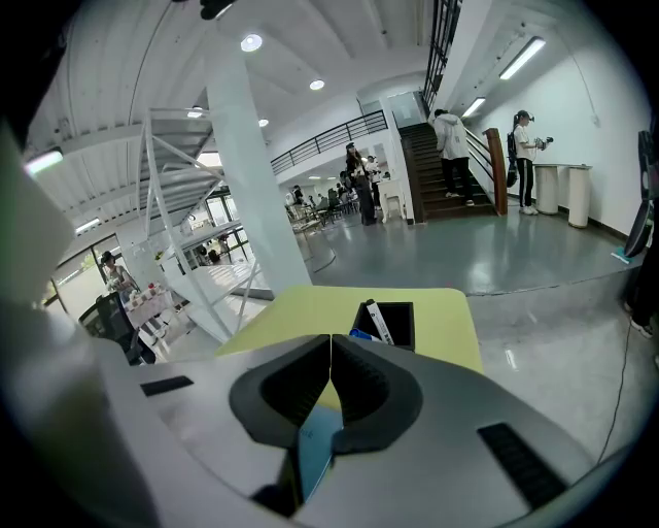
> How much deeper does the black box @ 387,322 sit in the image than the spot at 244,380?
0.19 meters, approximately.
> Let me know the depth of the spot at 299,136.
Estimated at 4.93 meters.
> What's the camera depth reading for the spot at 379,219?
Around 3.17 meters.
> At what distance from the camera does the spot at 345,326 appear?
Close to 0.36 meters.
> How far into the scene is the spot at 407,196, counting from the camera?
The spot at 407,196 sits about 2.15 meters away.
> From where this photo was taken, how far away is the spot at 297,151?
Estimated at 5.19 meters.
